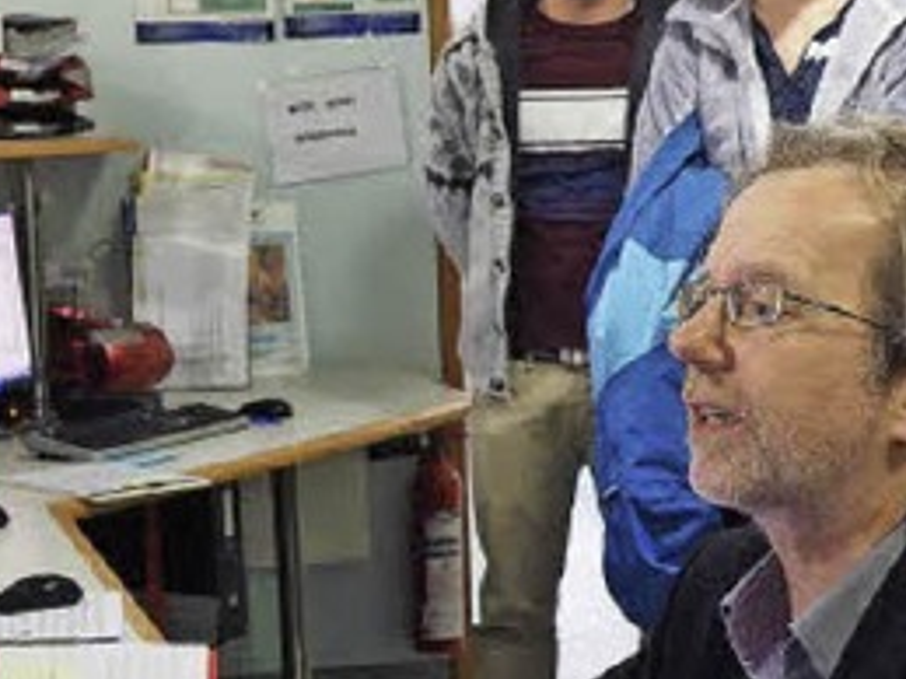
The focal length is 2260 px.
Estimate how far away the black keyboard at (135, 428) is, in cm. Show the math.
Edge pixels: (27, 450), (238, 411)
Physical size ≈ 35.5 cm
Size in the image = √((238 − 27)² + (450 − 411)²) = 215 px
Distance = focal length × physical size ÷ size in the image = 2260 × 35.5 ÷ 215 = 373.2 cm
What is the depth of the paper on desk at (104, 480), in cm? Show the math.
Edge pixels: (3, 480), (211, 481)
Physical size ≈ 31.6 cm
Size in the image = √((211 − 3)² + (481 − 480)²) = 208 px
Distance = focal length × physical size ÷ size in the image = 2260 × 31.6 ÷ 208 = 343.3 cm
